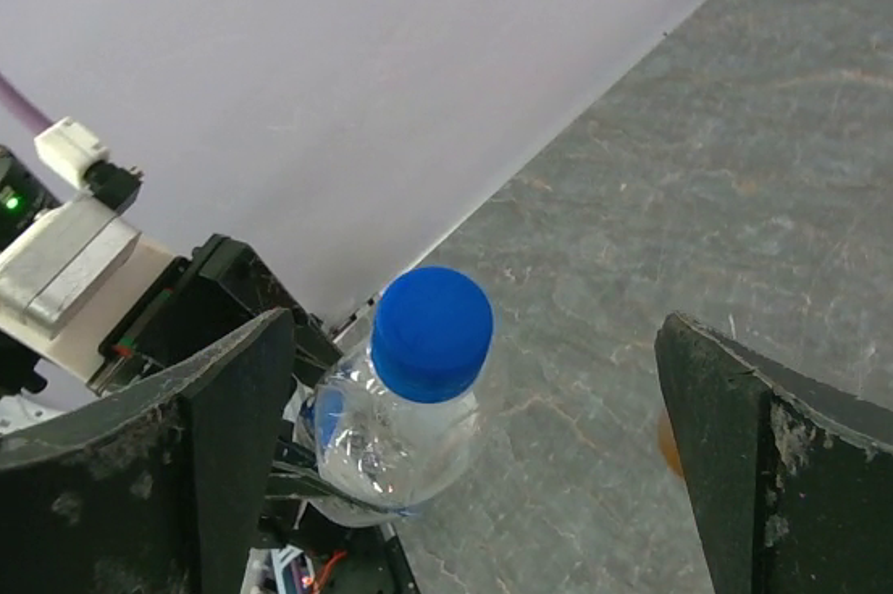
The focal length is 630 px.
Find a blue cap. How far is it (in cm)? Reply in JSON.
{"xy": [433, 320], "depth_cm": 15.7}
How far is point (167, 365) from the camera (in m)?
0.249
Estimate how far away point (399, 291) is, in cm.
15.8
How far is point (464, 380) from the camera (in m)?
0.159
